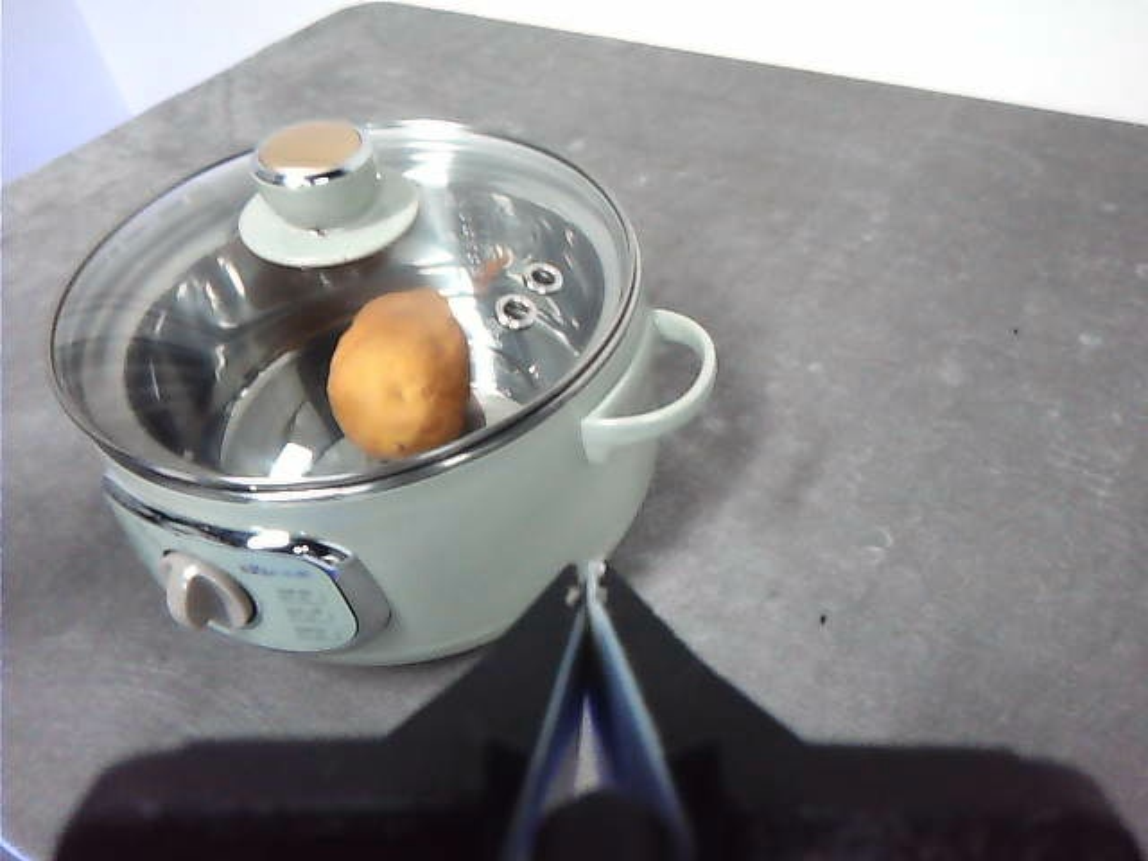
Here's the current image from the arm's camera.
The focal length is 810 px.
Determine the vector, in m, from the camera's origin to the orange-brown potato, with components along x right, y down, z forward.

(-0.083, -0.029, 0.356)

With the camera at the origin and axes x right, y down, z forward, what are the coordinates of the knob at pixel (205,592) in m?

(-0.139, 0.060, 0.295)

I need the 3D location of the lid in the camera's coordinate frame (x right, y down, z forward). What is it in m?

(-0.187, -0.047, 0.389)

